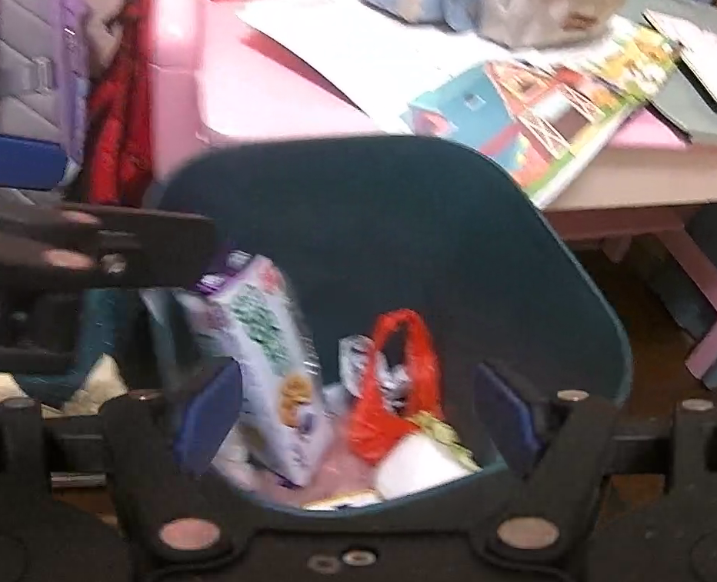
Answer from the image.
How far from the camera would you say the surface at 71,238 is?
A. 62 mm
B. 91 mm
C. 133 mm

B.

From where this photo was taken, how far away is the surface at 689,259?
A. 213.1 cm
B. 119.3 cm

B.

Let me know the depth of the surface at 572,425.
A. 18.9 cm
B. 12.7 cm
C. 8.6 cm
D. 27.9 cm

C.

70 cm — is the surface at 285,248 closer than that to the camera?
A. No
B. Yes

B.

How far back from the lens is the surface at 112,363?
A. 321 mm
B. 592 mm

B.

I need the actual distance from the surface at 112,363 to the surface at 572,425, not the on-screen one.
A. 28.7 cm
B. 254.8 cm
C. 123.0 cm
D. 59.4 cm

D.

